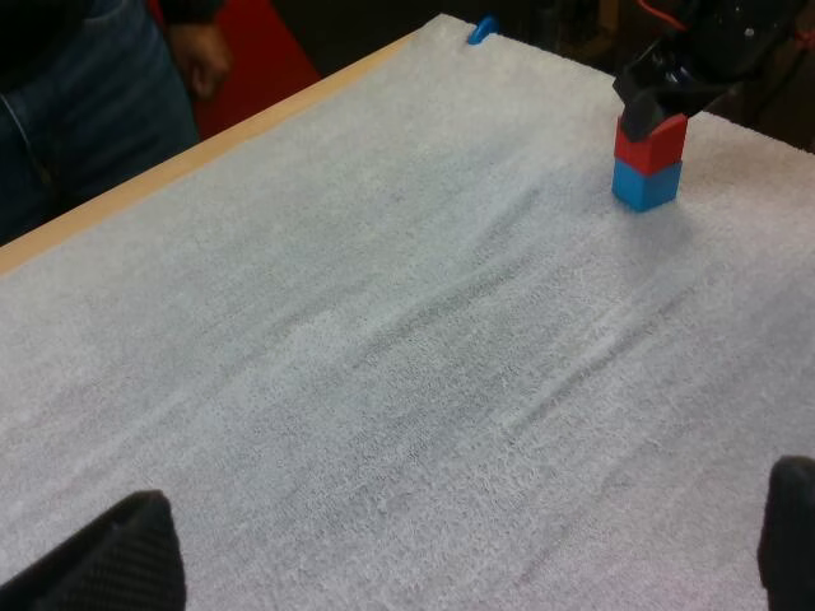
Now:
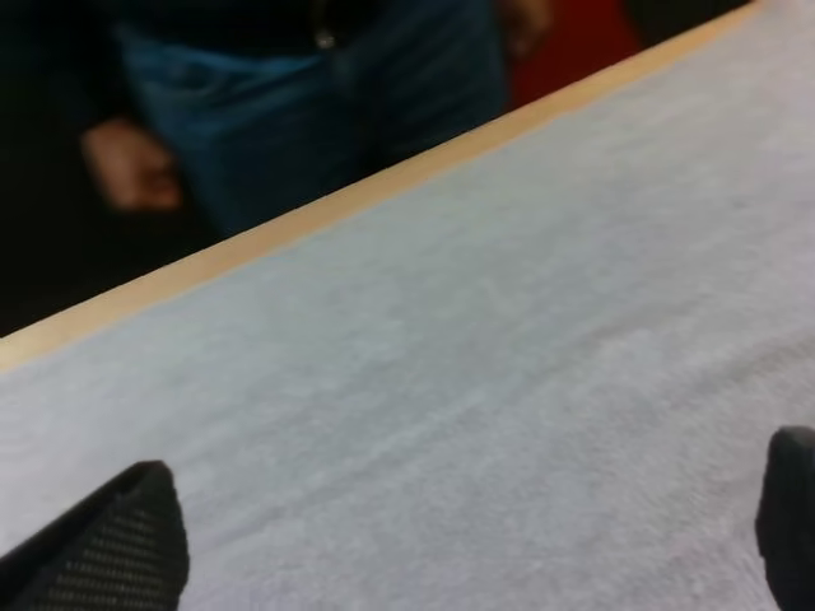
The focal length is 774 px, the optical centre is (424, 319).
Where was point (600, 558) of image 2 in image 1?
[299, 504]
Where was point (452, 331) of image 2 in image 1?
[151, 344]
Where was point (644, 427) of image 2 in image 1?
[332, 389]
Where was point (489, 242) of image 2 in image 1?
[182, 260]
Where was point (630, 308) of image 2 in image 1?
[314, 295]
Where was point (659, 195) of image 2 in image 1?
[331, 199]
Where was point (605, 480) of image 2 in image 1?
[301, 440]
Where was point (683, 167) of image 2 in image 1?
[350, 173]
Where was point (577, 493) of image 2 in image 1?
[277, 457]
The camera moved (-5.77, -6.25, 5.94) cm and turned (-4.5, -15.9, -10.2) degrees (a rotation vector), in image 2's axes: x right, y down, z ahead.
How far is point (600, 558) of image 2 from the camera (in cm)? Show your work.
Same point in image 1: (299, 504)
Lens distortion: small
Corrected for the turn = (299, 504) rotated by (4.5, 15.9, 10.2) degrees = (490, 434)
Disparity in y = 434 - 558 = -124 px
Pixels from centre = 434 - 319 = 115 px
Depth = (focal length × move down - pixels from centre × move ahead) / disparity = (774 × (-6.25) - 115 × 5.94) / (-124) = (-4837.5 - 683.1) / (-124) = -5520.6 / (-124) = 44.5 cm
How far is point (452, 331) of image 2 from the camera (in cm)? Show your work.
Same point in image 1: (151, 344)
Lens distortion: small
Corrected for the turn = (151, 344) rotated by (4.5, 15.9, 10.2) degrees = (380, 256)
Disparity in y = 256 - 331 = -75 px
Pixels from centre = 256 - 319 = -63 px
Depth = (focal length × move down - pixels from centre × move ahead) / disparity = (774 × (-6.25) - (-63) × 5.94) / (-75) = (-4837.5 - (-374.22)) / (-75) = -4463.28 / (-75) = 59.5 cm
